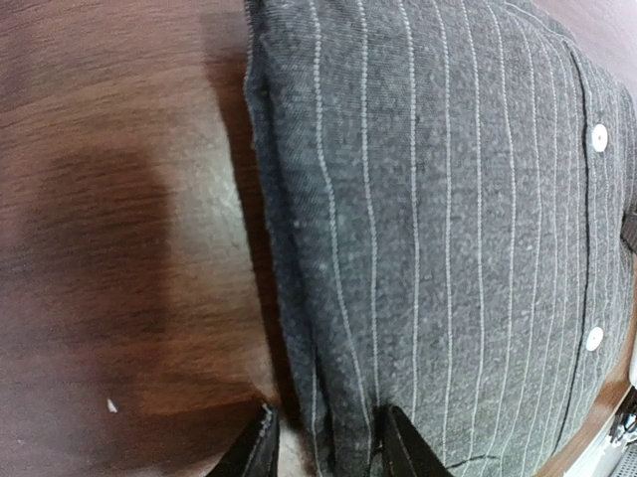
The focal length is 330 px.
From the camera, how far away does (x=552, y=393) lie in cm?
11.6

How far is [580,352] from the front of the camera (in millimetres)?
120

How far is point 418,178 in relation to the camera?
82 mm

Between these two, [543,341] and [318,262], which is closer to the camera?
[318,262]

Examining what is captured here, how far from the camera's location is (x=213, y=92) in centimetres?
7.8

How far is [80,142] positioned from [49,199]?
0.016 metres

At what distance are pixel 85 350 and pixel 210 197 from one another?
54 millimetres

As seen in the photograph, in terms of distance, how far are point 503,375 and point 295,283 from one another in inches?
3.26

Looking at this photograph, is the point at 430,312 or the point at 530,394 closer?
the point at 430,312

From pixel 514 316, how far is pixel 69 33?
160mm

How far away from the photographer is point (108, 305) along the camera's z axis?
0.073 meters

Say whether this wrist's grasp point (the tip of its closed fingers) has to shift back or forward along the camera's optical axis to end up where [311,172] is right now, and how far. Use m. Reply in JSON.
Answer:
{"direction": "back", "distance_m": 0.019}

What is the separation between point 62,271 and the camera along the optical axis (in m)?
0.066

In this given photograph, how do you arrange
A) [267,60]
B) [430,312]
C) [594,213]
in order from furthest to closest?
[594,213], [430,312], [267,60]

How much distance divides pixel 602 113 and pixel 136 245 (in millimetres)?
179

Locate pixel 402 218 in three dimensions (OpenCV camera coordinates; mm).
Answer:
(19, -8, 82)

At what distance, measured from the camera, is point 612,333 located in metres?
0.129

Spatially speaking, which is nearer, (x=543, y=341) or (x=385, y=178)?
(x=385, y=178)

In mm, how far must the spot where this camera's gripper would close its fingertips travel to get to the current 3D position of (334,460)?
16

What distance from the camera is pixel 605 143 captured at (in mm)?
106

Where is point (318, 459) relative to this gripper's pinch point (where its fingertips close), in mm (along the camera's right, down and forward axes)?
(-4, 16, 1)

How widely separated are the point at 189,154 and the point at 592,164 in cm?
14.8

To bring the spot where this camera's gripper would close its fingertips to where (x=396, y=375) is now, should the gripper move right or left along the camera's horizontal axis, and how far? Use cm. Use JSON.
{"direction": "right", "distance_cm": 1.9}

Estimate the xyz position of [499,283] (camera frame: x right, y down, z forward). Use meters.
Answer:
(0.054, 0.011, 0.096)

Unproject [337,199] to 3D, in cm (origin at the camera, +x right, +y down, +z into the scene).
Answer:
(0.3, -1.1, 7.6)

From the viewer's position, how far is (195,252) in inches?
3.20

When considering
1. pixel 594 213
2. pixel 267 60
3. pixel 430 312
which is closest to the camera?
pixel 267 60
